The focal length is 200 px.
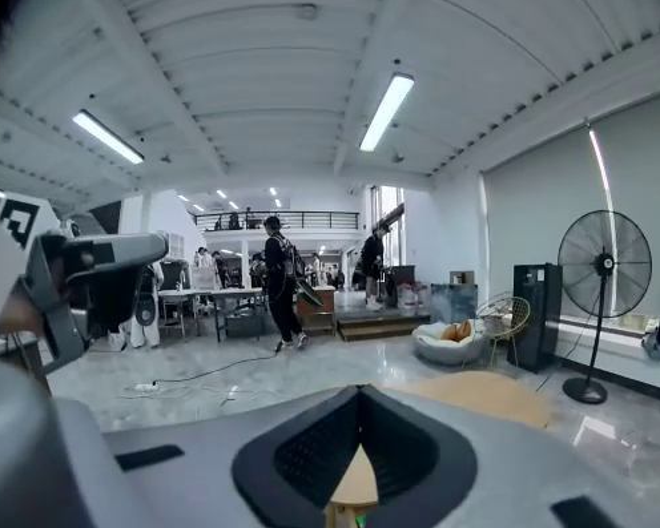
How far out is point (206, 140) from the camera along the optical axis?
2362 millimetres

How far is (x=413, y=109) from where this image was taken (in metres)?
1.937

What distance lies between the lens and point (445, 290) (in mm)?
2474

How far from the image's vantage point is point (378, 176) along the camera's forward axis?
343.2 centimetres

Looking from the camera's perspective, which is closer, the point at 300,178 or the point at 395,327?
the point at 395,327

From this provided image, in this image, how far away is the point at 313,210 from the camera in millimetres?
6042

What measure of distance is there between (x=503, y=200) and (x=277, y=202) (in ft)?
18.389

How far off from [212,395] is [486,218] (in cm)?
397.9

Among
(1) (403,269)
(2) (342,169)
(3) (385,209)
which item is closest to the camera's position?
(2) (342,169)

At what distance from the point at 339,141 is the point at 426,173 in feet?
6.339

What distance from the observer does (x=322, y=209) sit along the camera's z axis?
6050 mm

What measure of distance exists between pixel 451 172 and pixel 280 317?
3481 mm

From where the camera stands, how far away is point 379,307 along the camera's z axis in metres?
3.853

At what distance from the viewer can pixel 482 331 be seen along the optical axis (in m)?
1.459

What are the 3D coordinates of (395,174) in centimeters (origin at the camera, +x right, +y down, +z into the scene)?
(117.5, -167.6, 345.7)

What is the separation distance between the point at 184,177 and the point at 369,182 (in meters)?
3.270

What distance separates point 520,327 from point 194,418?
284.1cm

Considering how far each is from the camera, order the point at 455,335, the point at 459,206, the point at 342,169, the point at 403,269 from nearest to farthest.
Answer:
the point at 455,335
the point at 459,206
the point at 342,169
the point at 403,269

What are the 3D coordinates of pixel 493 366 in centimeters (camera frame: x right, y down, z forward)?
(162.7, 101.1, 144.9)

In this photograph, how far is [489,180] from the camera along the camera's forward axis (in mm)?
2389

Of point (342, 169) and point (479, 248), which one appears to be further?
point (342, 169)

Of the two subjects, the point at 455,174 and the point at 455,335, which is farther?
the point at 455,174

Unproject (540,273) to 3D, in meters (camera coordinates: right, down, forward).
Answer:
(1.876, 0.027, 1.221)
